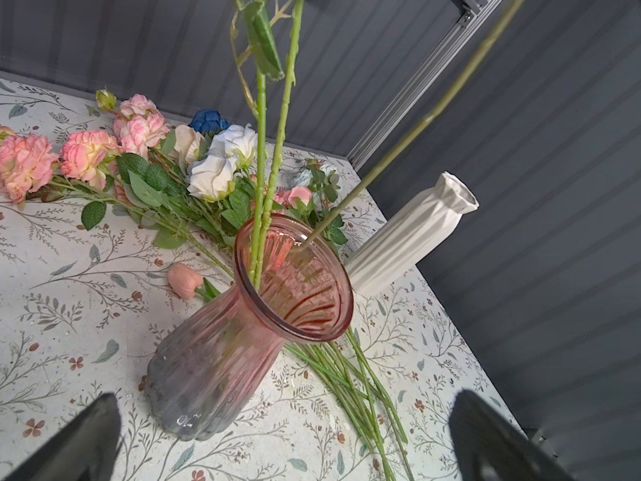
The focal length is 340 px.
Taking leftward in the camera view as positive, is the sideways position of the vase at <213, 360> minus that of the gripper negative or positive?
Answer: Positive.
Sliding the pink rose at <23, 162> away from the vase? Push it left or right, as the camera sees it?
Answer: Left.
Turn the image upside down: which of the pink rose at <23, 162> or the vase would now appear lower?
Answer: The pink rose.
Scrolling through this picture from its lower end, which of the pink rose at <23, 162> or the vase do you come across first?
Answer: The vase.
